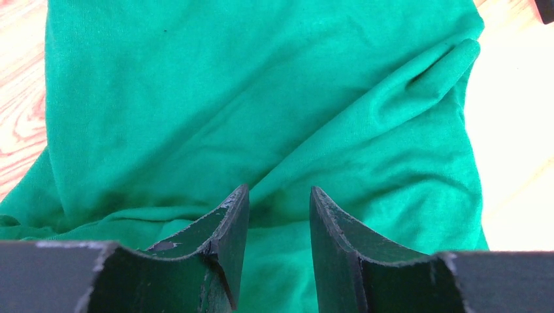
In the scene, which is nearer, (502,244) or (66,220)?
(66,220)

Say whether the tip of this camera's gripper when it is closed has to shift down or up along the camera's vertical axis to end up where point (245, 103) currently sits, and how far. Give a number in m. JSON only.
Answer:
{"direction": "up", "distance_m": 0.054}

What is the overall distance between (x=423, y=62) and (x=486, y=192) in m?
0.107

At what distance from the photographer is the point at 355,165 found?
0.193 meters

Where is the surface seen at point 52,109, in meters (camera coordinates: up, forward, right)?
(0.028, 0.158, -0.130)

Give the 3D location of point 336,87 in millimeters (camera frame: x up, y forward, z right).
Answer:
(49, 190, 37)

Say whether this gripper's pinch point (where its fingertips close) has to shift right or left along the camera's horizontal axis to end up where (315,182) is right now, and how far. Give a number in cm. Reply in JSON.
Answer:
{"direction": "right", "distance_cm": 2.3}

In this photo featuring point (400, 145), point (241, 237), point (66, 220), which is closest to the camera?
point (241, 237)

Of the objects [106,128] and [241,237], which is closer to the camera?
[241,237]

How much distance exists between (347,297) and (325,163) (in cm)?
12.4

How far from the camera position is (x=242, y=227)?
0.394 feet

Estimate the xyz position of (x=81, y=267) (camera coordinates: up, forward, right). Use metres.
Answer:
(-0.013, 0.033, -0.023)

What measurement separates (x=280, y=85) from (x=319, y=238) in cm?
11.3

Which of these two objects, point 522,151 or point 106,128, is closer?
point 106,128

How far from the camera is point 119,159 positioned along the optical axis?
0.167 metres

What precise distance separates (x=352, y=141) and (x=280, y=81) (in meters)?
0.062

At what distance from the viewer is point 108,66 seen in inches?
6.45

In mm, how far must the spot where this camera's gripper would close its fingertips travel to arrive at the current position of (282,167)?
23

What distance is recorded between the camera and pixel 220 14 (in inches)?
6.65

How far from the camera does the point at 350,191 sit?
192mm

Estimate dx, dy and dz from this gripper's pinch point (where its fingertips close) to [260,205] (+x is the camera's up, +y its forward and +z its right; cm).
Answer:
(-1.2, 3.2, -1.3)

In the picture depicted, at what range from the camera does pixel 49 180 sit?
166 mm

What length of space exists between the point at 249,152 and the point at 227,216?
8.9cm

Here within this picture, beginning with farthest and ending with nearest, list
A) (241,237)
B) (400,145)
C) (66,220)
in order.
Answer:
(400,145)
(66,220)
(241,237)

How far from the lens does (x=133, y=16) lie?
0.168 metres

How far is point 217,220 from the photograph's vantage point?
0.316 ft

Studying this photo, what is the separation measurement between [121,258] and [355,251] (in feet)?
0.178
